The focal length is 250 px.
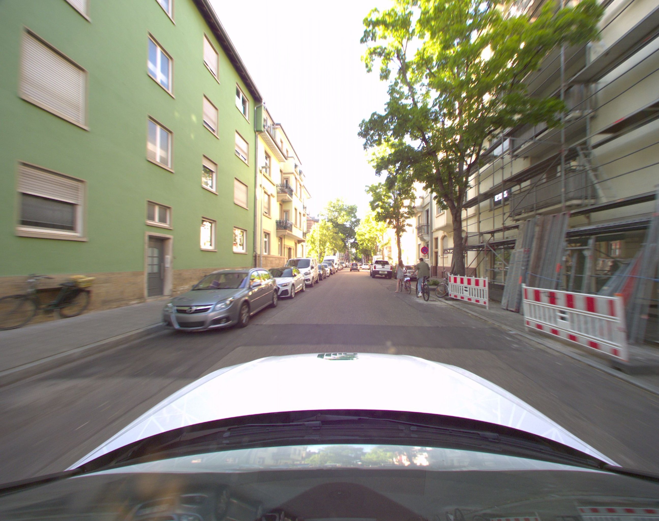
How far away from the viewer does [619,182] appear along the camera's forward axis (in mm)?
7191

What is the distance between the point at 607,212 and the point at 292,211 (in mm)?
21797

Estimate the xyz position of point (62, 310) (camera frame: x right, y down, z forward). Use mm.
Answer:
(-6626, 1241, 6017)

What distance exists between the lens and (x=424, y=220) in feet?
89.7

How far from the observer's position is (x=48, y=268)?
5.89 m

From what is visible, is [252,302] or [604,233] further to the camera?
[604,233]

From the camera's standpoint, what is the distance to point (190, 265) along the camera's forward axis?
10978 millimetres

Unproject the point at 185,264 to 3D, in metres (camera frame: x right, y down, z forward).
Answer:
(-6.43, 0.23, 10.67)

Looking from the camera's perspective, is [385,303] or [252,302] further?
[385,303]

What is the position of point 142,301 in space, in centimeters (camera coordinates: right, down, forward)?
(-655, 143, 843)

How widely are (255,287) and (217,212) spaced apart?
8007mm

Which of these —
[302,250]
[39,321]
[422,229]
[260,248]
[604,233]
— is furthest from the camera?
[302,250]

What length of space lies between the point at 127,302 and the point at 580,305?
1153cm

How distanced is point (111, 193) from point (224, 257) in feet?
22.2

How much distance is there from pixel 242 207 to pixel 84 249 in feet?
32.3

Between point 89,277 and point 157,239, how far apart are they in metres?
3.10

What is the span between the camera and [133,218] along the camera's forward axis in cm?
812

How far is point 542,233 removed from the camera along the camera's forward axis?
757 centimetres

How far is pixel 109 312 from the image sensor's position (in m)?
7.06

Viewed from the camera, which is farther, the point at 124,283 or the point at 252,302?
the point at 124,283

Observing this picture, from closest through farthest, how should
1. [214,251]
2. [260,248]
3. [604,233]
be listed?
[604,233], [214,251], [260,248]

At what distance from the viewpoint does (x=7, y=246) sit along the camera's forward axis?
5.21 meters

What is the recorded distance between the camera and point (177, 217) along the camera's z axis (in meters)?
10.2
